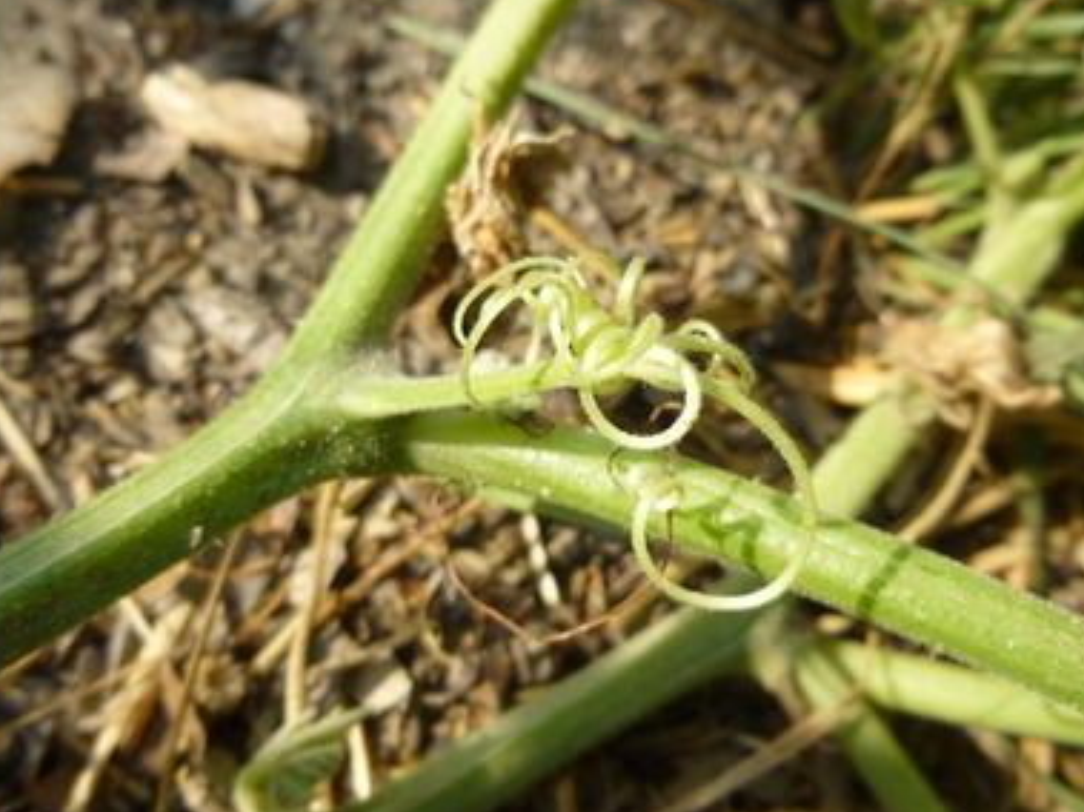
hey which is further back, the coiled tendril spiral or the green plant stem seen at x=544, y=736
the green plant stem
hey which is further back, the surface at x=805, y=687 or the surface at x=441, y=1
the surface at x=441, y=1
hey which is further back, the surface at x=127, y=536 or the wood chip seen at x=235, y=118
the wood chip seen at x=235, y=118
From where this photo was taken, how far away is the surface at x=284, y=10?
282 mm
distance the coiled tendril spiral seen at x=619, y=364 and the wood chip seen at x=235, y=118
98 mm
